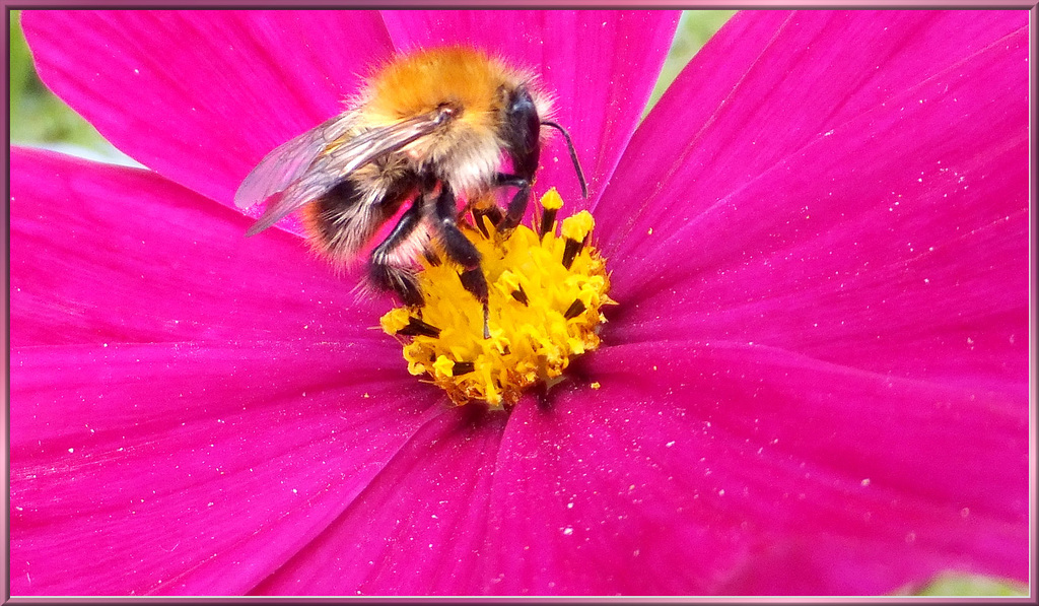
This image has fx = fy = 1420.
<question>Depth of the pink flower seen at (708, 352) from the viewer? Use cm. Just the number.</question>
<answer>6.1</answer>
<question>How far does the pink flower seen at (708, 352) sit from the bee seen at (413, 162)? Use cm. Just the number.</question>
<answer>1.6</answer>
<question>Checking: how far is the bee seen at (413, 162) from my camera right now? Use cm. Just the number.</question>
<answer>6.5</answer>
